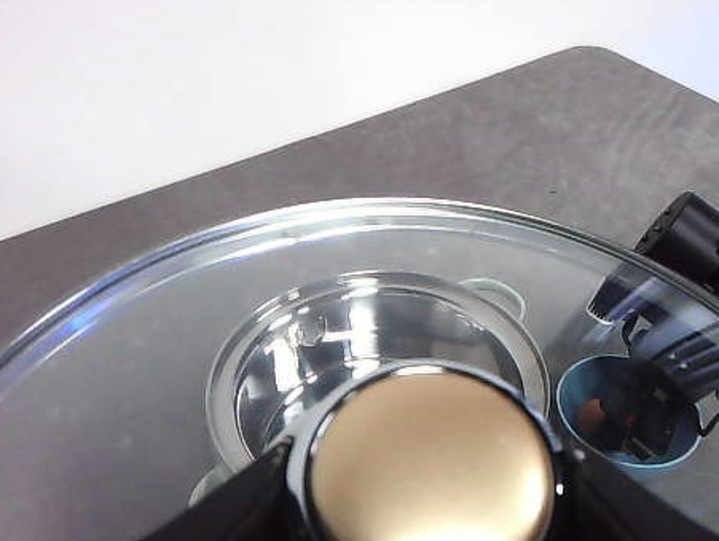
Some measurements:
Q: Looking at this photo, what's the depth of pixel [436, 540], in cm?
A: 9.7 cm
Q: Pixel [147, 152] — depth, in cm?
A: 91.7 cm
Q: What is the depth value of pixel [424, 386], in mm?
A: 115 mm
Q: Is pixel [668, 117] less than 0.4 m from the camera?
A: nope
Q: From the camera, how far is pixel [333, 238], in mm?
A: 221 mm
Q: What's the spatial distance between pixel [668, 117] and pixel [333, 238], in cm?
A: 96.7 cm
